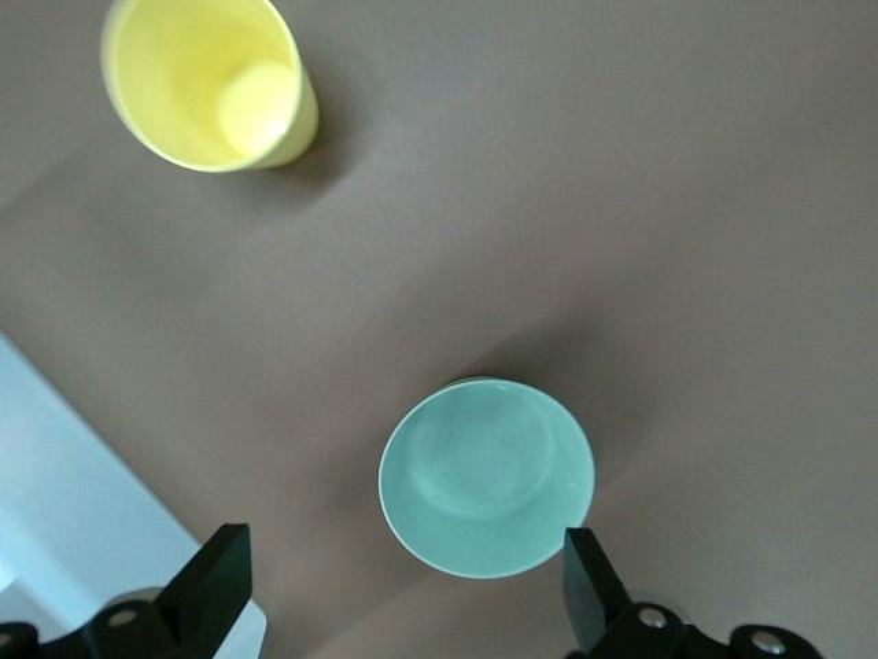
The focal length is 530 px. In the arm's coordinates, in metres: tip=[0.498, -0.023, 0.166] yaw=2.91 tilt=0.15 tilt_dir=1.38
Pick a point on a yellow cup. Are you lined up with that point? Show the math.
Yellow cup: at (206, 76)
Spot straight below the gripper: (424, 373)
Gap right in the image ~ -0.098 m
Gap up in the image ~ 0.163 m
Image right, in the arm's axes = (cos(yaw), sin(yaw)) = (cos(2.91), sin(2.91)) = (-0.973, 0.230)
Image up, in the arm's axes = (-sin(yaw), cos(yaw)) = (-0.230, -0.973)
Move = gap right * image right + gap up * image up = -0.098 * (-0.973, 0.230) + 0.163 * (-0.230, -0.973) = (0.058, -0.181) m
New position = tip + move = (0.498, -0.023) + (0.058, -0.181) = (0.556, -0.204) m
Distance to move = sqrt(0.058**2 + (-0.181)**2) = 0.190 m
Lined up (within 0.02 m)? 0.190 >= 0.02, so no
